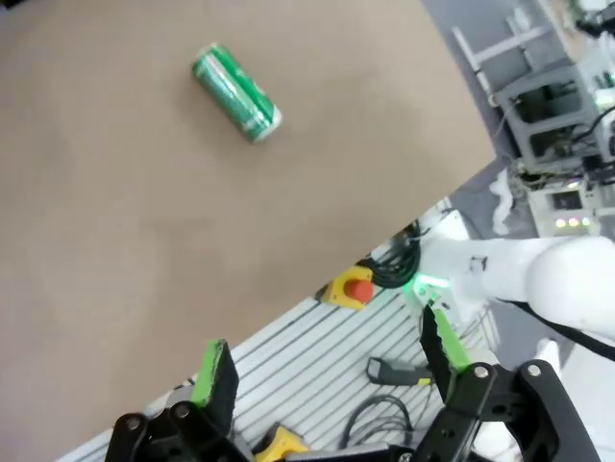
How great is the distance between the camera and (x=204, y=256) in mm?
412

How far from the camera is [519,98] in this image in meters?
2.051

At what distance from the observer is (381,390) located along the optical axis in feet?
2.253

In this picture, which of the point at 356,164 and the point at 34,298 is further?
the point at 356,164

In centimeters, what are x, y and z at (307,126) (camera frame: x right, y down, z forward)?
(-0.9, -17.2, 47.6)

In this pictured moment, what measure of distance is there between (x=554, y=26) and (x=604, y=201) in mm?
1321

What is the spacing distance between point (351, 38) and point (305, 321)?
0.504 meters

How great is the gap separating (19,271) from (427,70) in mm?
734

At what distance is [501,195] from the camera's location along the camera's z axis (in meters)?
2.246

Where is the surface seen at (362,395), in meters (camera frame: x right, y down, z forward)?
(0.100, 0.304, 0.668)

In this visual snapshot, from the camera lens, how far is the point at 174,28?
0.387m

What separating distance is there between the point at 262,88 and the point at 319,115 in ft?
0.303

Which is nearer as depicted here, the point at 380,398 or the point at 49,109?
the point at 49,109

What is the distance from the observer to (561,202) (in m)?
2.199

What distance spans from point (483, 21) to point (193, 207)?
10.122 ft

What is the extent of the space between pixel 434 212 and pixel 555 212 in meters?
2.289

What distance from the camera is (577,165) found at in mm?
1863

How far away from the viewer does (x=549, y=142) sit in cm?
203.8

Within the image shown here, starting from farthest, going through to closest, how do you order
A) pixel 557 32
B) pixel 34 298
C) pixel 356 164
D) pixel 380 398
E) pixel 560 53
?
pixel 560 53, pixel 557 32, pixel 380 398, pixel 356 164, pixel 34 298

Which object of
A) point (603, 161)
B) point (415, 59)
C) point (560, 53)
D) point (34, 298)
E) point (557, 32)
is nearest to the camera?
point (34, 298)

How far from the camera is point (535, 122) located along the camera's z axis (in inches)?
79.93

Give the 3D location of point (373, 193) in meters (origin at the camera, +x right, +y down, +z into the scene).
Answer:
(0.091, -0.082, 0.523)

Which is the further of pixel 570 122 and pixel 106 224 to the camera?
pixel 570 122
